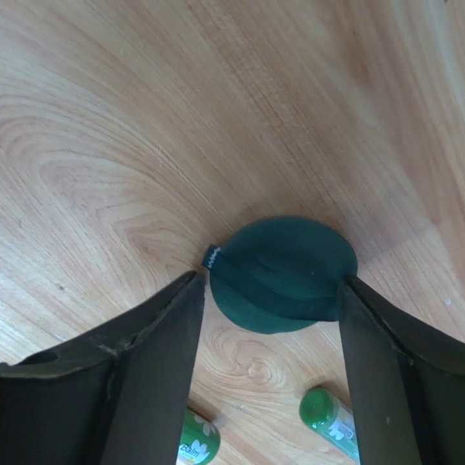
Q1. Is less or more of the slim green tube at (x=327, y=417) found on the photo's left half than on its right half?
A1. less

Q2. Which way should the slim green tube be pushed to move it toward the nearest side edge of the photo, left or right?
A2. right

